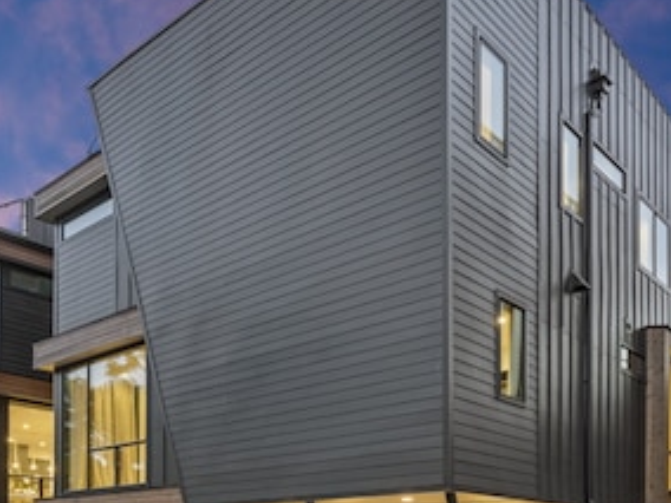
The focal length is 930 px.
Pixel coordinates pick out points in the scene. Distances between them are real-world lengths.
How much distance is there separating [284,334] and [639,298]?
783 cm

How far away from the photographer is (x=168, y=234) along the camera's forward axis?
15.0 m

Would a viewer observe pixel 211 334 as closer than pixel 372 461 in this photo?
No

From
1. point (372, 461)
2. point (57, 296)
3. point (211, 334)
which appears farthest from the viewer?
point (57, 296)

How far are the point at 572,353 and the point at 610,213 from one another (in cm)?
314

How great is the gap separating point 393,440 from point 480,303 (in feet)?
6.83

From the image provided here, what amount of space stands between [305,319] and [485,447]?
2877mm

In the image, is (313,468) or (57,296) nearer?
(313,468)

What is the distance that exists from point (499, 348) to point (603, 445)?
3.94 meters

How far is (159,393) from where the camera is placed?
14.8 meters

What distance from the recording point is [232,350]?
13.6 m

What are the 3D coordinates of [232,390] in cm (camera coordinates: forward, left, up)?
(1347, 151, -205)

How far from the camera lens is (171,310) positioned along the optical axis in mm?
14679

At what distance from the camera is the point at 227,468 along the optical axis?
43.9 ft

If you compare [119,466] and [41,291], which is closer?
[119,466]

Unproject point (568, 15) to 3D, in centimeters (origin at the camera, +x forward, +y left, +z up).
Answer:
(1590, -368, 377)

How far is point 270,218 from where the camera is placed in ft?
44.0

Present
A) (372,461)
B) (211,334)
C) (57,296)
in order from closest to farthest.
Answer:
(372,461) < (211,334) < (57,296)

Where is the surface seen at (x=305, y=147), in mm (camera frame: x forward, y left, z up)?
(13140, 436, 1440)

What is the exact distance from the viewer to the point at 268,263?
1332 centimetres

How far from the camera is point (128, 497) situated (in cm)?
1533

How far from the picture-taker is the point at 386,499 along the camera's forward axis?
1228 centimetres

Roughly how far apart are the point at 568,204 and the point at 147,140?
6895mm
